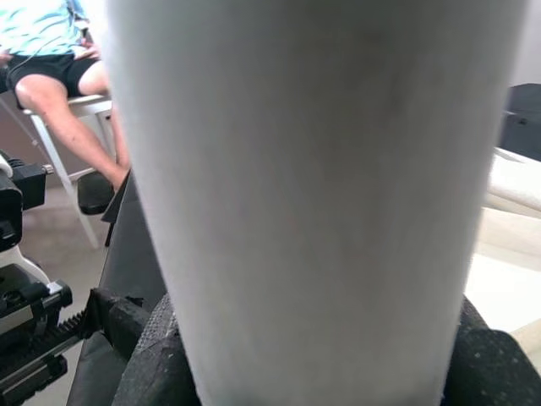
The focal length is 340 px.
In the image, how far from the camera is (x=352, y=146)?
0.044 meters

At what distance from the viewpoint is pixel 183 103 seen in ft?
0.149

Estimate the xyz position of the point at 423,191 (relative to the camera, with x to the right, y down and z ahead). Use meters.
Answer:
(0.021, -0.001, 0.047)

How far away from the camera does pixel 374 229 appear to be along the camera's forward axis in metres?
0.048

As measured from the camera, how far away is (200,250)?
53mm

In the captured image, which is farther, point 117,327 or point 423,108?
point 117,327

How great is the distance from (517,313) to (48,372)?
10.19 inches

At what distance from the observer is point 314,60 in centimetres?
4.1

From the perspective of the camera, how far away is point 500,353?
0.060m

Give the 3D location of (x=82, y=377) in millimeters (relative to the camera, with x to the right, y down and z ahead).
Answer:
(-117, 111, 215)

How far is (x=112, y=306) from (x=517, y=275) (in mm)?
248

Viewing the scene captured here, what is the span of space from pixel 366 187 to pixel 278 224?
0.043 feet

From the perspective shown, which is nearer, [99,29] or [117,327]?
[99,29]

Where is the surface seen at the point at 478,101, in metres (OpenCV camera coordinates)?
(0.028, -0.013, 0.045)

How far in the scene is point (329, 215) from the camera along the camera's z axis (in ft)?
0.156

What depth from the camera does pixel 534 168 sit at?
0.900 feet

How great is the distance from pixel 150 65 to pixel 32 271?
0.182m

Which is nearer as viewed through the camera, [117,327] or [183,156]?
[183,156]

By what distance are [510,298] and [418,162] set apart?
0.226 m

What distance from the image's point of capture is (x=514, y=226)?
9.78 inches

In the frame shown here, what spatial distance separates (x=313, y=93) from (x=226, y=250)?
0.083 ft
